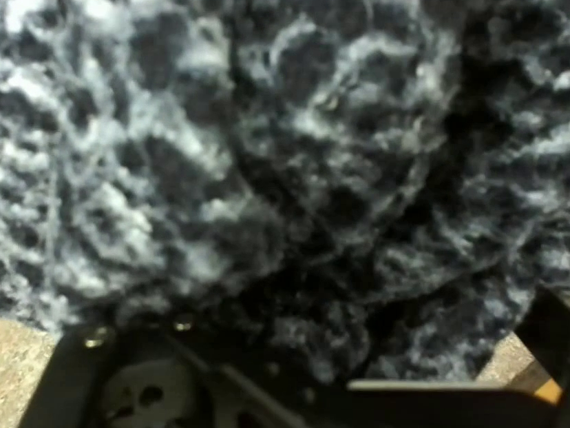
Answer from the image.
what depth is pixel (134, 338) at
Roughly 113 millimeters from the viewpoint.
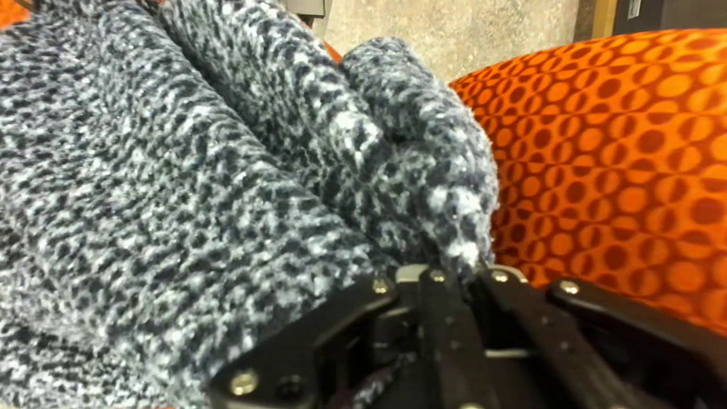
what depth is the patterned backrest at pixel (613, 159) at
Roughly 223 millimeters from the viewpoint.
